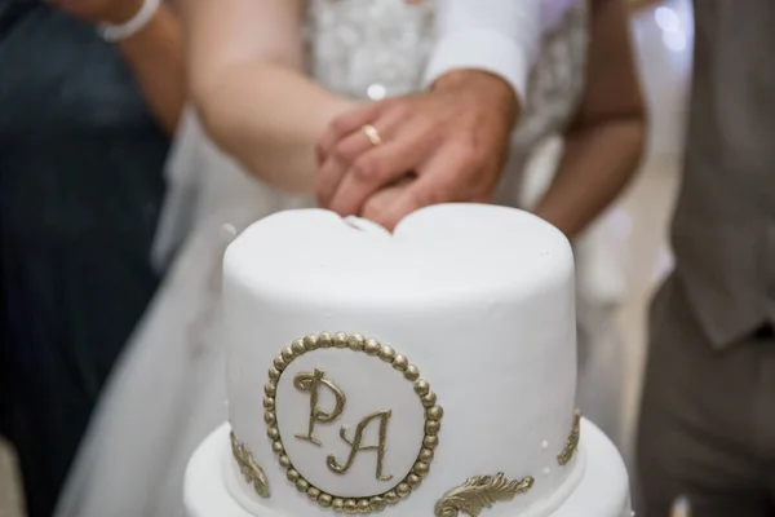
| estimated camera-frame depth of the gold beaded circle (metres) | 0.660 |
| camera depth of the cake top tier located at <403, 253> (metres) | 0.694 |
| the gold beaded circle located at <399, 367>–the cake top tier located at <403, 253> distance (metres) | 0.064 |
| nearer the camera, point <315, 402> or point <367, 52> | point <315, 402> |
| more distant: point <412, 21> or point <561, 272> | point <412, 21> |
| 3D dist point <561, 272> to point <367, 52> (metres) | 0.386 |
